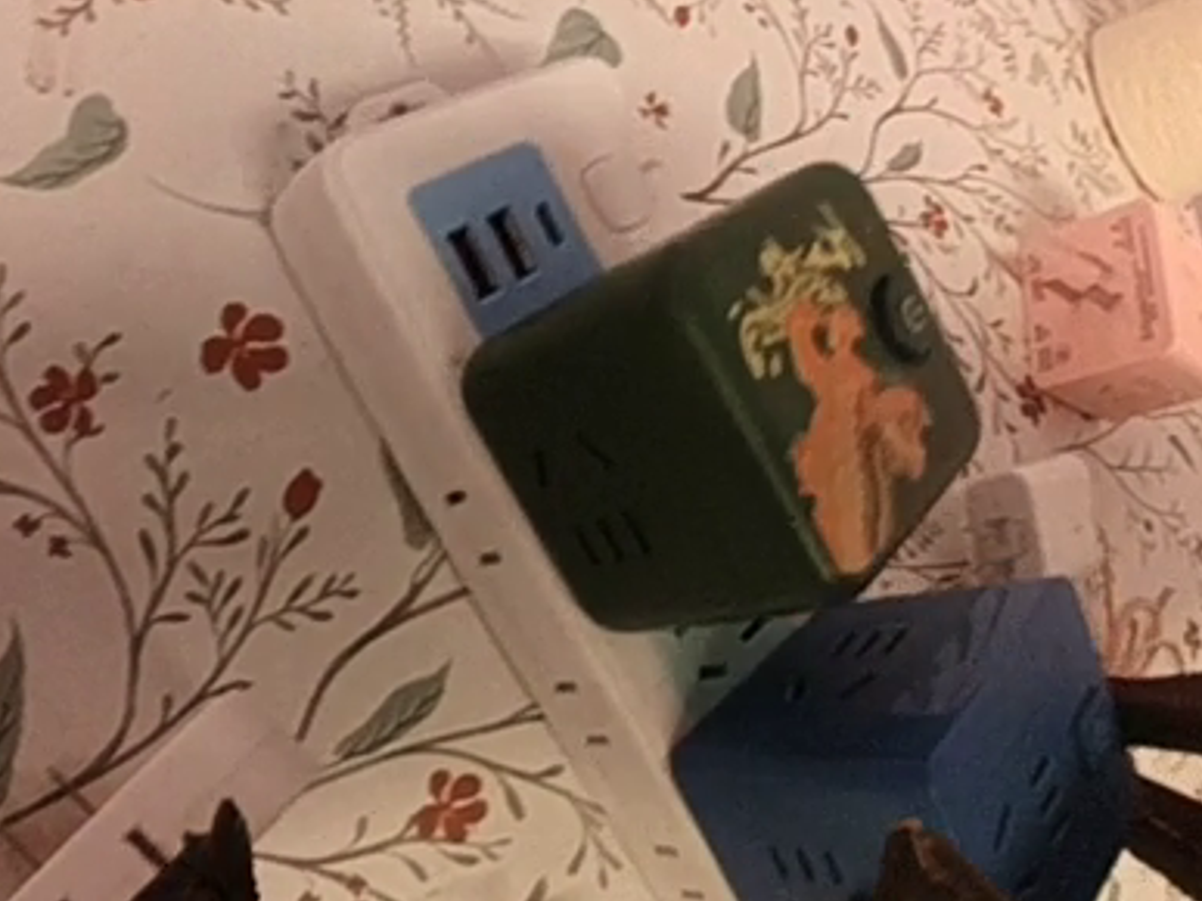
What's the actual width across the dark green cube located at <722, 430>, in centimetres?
~7.2 centimetres.
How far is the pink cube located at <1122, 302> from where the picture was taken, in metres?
~0.328 metres.
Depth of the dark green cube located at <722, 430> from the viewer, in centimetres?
~13.8 centimetres.
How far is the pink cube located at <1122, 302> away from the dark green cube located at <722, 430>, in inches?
~10.1 inches.
